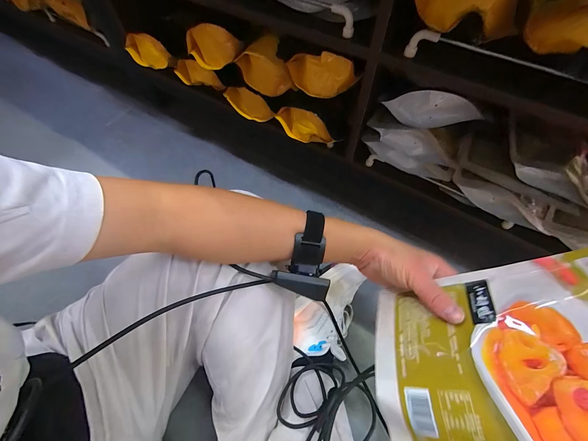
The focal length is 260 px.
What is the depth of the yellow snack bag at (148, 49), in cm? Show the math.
Edges: (125, 40), (170, 61)
Real span ≈ 11.1 cm
Span in pixels = √((170 − 125)² + (61 − 40)²) = 50 px
Distance = focal length × real span / span in pixels = 260 × 11.1 / 50 = 57.7 cm
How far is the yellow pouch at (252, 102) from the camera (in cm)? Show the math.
Edges: (226, 88), (271, 119)
Real span ≈ 11.0 cm
Span in pixels = √((271 − 226)² + (119 − 88)²) = 55 px
Distance = focal length × real span / span in pixels = 260 × 11.0 / 55 = 52.0 cm
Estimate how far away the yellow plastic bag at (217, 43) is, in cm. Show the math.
Edges: (187, 46), (241, 46)
Real span ≈ 9.9 cm
Span in pixels = 241 − 187 = 54 px
Distance = focal length × real span / span in pixels = 260 × 9.9 / 54 = 47.7 cm
